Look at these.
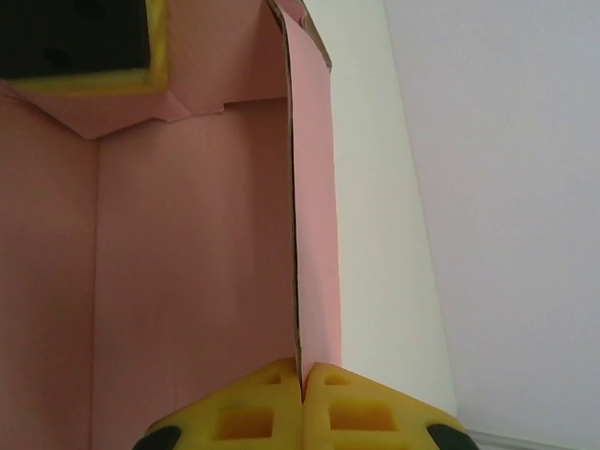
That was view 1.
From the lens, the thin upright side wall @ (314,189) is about 0.094 m away.
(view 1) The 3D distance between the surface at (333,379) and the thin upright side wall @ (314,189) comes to 0.042 m.
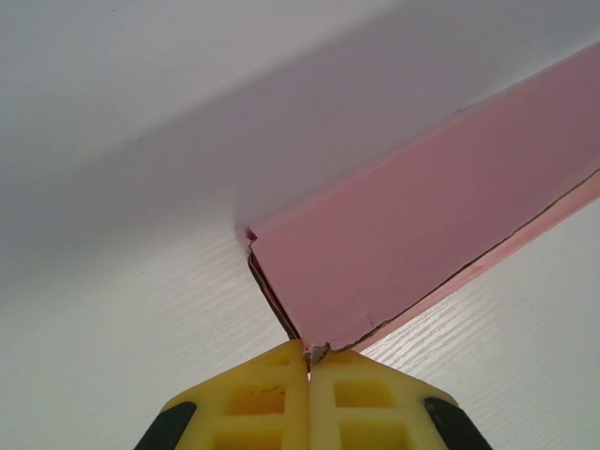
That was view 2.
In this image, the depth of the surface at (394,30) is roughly 0.214 m.
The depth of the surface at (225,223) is 0.196 m.
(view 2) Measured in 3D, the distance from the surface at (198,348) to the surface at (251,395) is 0.131 m.
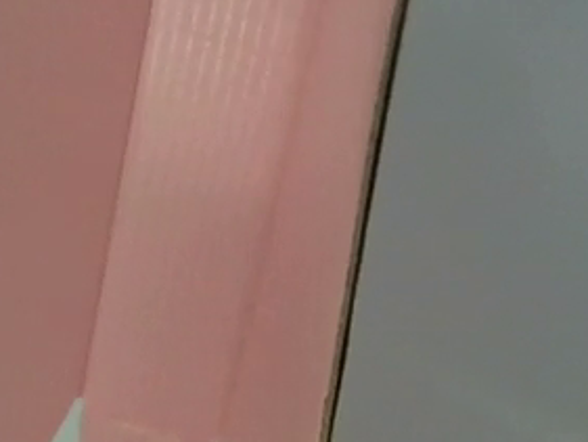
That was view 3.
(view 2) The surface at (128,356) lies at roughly 0.186 m from the camera.
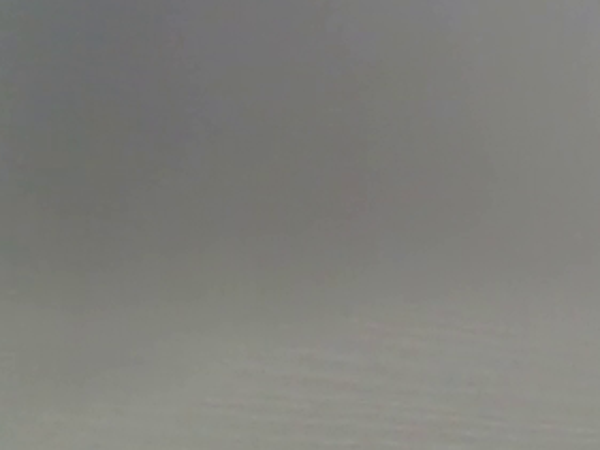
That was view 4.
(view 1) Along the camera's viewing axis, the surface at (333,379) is 0.081 m out.
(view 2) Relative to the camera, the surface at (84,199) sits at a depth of 0.184 m.
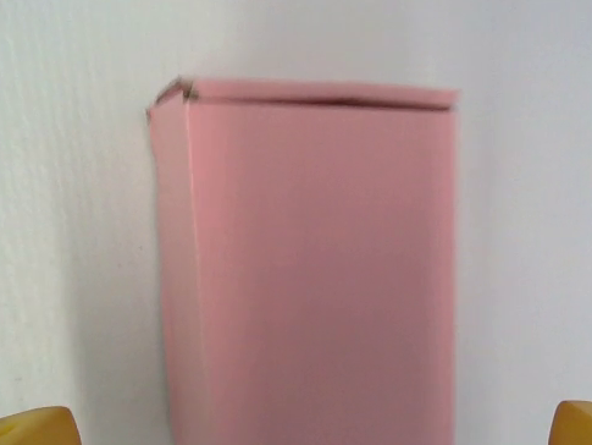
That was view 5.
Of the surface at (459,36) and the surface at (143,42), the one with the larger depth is the surface at (459,36).
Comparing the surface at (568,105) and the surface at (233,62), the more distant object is the surface at (568,105).
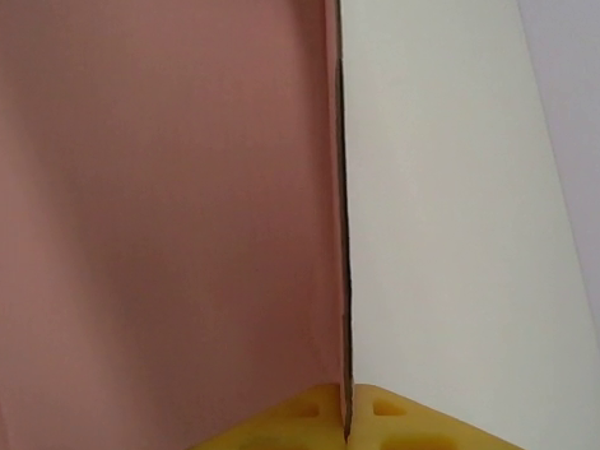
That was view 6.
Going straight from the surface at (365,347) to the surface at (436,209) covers 0.109 m.
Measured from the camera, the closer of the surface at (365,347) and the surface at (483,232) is the surface at (365,347).
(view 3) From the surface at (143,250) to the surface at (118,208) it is 0.008 m.
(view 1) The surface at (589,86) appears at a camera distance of 0.388 m.
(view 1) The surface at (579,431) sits 0.555 m from the camera.
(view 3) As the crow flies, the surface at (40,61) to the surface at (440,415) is 0.240 m.
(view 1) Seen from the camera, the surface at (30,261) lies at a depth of 0.127 m.
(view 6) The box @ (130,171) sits 0.168 m from the camera.
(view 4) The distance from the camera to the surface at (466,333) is 0.198 m.
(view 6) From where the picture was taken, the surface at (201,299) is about 0.173 m away.
